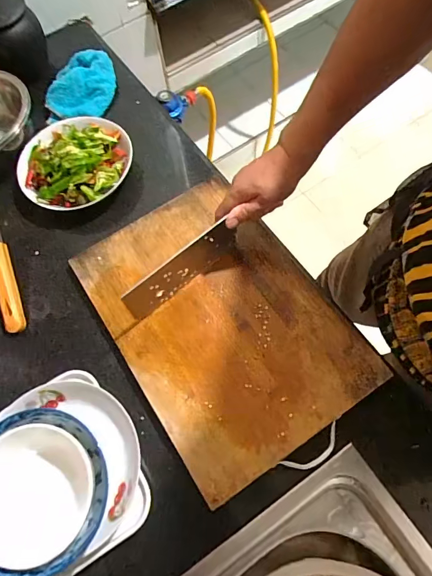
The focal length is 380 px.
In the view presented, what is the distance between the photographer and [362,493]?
43.4 centimetres

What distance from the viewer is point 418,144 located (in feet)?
5.403

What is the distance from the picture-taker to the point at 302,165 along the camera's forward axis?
1.441ft

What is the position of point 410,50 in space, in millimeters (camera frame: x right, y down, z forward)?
(179, -219, 351)

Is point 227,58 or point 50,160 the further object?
point 227,58

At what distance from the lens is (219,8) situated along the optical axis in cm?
97.9

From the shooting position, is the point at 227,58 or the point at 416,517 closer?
the point at 416,517

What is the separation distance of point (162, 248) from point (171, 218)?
49mm

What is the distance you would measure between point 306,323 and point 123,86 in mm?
530

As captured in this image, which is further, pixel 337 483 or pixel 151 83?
pixel 151 83

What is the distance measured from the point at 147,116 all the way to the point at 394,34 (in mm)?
423

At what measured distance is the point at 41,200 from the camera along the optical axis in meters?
0.579

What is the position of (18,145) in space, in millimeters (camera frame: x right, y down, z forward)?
(-318, -228, 612)

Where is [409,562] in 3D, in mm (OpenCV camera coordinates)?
(208, 295, 410)

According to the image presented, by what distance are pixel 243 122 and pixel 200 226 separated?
1.031 metres

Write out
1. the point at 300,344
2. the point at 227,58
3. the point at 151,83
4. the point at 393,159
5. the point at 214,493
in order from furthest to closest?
the point at 393,159 → the point at 227,58 → the point at 151,83 → the point at 300,344 → the point at 214,493

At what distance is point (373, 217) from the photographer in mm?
719

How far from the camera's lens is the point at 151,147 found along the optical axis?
0.640 m

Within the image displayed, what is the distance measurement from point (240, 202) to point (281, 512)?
36.1 centimetres

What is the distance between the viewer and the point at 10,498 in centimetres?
38.5

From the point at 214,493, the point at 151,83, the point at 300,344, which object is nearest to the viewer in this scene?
the point at 214,493

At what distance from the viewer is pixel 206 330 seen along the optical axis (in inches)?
19.66

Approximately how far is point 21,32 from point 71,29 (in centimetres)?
11.9
